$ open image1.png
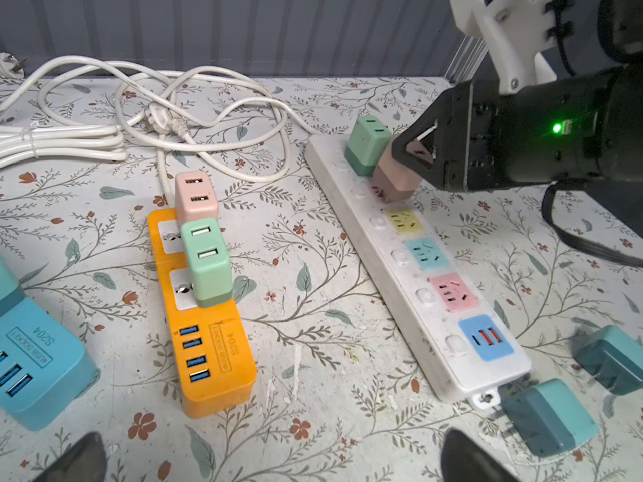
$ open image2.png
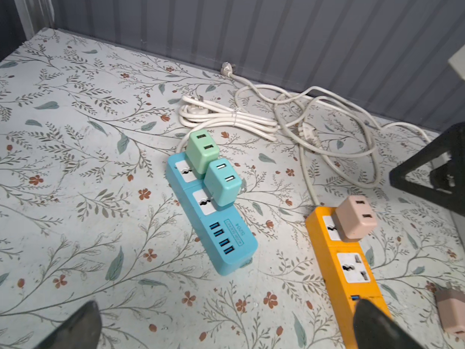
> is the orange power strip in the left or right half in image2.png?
Right
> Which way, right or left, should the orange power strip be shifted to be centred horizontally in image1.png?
Right
